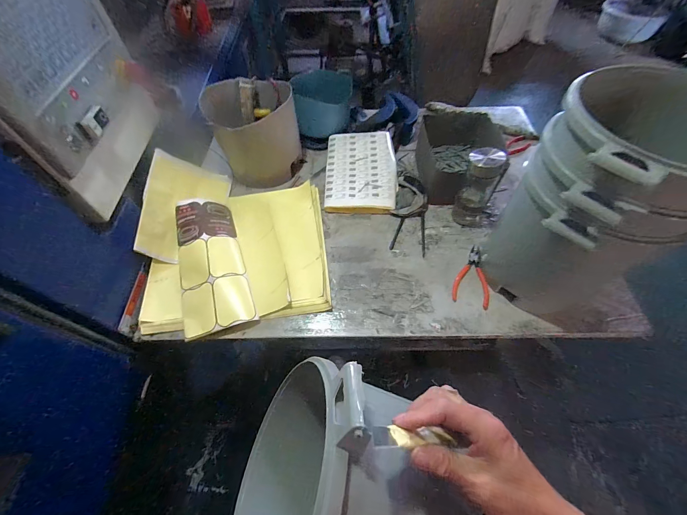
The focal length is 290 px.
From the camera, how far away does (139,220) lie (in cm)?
64.4

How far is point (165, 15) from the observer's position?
4.512 feet

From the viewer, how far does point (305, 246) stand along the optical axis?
0.69 meters

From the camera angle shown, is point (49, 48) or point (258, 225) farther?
point (258, 225)

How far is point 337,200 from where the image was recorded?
0.76m

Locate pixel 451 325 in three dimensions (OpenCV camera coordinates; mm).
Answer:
(218, 137, 596)

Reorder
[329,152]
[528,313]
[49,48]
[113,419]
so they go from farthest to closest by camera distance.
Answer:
[329,152] > [528,313] > [113,419] > [49,48]

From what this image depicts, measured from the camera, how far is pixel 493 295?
0.62 metres

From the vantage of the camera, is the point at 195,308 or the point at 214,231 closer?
the point at 195,308

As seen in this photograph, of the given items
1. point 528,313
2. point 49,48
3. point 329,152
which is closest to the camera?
point 49,48

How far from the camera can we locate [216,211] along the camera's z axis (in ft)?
2.37

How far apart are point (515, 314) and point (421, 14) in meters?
1.69

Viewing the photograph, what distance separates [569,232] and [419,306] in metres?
0.30

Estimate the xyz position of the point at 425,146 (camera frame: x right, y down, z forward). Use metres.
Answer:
(0.250, -0.338, 0.893)

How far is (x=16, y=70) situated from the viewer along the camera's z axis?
40.2 centimetres

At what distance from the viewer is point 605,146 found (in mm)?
323

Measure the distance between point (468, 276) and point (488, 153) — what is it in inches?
10.30

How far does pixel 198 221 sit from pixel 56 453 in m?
0.46

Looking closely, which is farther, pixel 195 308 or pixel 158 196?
pixel 158 196

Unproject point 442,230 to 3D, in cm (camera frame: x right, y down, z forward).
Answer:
(24.5, -6.8, 73.2)

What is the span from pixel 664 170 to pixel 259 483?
0.57 m

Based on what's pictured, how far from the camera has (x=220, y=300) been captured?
0.60 meters

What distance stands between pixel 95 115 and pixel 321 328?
0.55 meters
